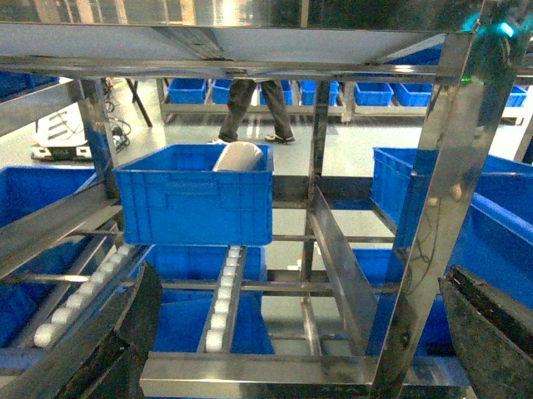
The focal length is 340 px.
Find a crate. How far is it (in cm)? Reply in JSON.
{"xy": [178, 203], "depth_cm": 67.2}
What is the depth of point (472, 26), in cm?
21.0
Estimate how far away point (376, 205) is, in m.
1.013
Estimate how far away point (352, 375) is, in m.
0.413
